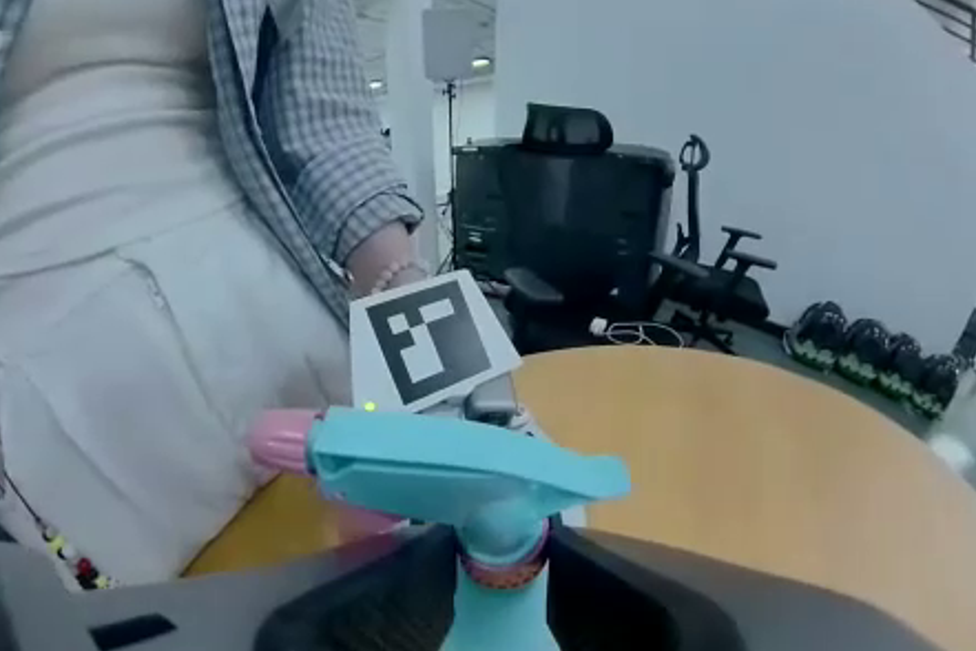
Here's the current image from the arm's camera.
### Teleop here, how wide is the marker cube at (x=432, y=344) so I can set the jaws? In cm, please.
8.0

